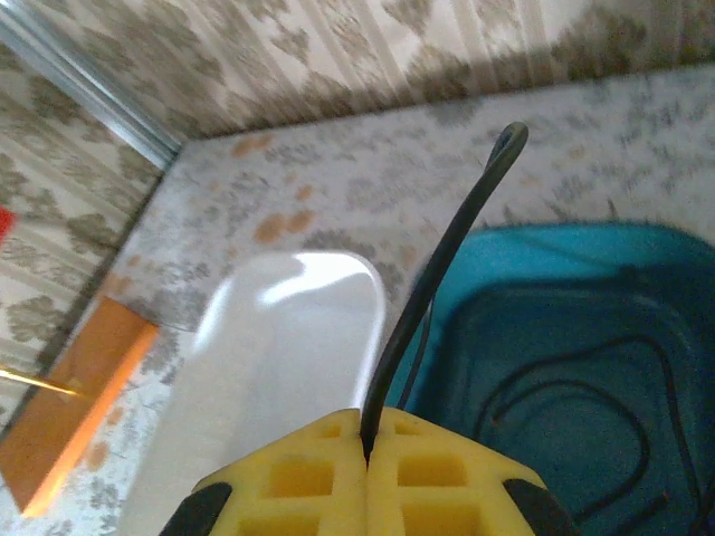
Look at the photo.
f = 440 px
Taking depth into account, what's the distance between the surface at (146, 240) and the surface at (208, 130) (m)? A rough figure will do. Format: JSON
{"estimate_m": 0.20}
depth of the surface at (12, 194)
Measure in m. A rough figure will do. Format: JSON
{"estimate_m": 0.57}
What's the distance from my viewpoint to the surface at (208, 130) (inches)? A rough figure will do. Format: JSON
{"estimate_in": 26}
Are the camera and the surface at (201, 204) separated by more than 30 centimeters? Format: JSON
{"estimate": true}
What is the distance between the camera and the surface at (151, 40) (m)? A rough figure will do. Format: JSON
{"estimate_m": 0.53}
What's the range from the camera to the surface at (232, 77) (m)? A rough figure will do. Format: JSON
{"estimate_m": 0.54}
